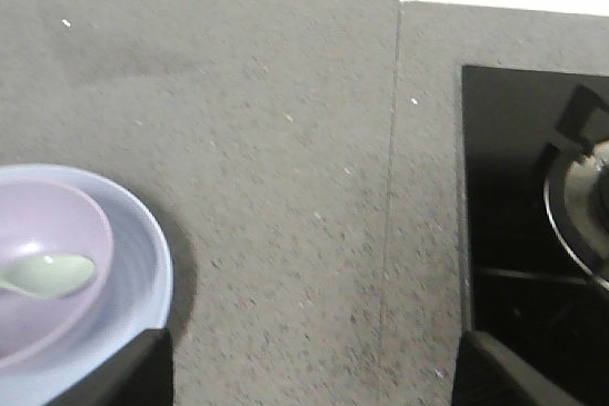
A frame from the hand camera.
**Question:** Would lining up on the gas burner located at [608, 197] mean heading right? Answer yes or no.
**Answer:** yes

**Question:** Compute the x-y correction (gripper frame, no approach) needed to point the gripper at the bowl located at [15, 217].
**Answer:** 205 mm left, then 55 mm down

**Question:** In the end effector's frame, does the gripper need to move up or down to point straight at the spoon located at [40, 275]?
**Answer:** down

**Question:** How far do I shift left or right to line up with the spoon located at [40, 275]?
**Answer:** 179 mm left

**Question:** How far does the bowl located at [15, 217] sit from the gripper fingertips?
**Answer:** 336 mm

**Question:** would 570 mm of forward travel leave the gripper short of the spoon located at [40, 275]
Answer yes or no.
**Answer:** no

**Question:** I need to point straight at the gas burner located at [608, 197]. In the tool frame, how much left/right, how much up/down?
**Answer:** 212 mm right, then 47 mm down

